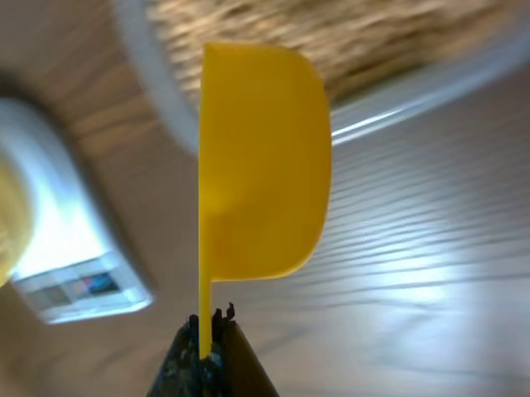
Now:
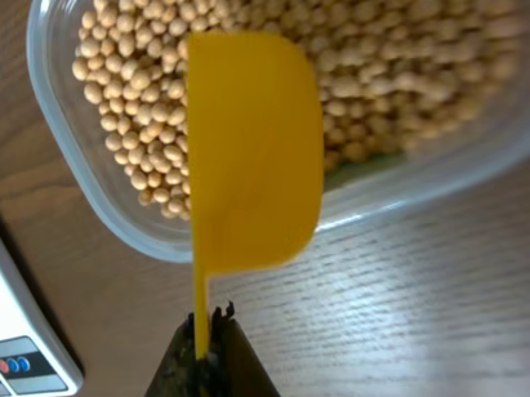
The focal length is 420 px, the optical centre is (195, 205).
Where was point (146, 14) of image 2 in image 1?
out of view
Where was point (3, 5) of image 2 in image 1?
out of view
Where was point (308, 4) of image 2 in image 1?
out of view
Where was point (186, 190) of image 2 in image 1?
hidden
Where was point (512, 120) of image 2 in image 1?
[526, 21]
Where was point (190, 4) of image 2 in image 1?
out of view
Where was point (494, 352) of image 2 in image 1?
[521, 255]
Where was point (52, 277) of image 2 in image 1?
[125, 205]
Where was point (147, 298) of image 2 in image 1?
hidden
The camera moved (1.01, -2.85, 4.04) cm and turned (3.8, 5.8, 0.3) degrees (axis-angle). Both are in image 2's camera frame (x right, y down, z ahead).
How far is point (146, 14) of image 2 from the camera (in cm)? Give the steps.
Match in image 1: out of view, so can't triangulate
Estimated depth: about 15.6 cm
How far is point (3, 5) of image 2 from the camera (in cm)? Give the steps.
Match in image 1: out of view, so can't triangulate
Estimated depth: about 24.1 cm
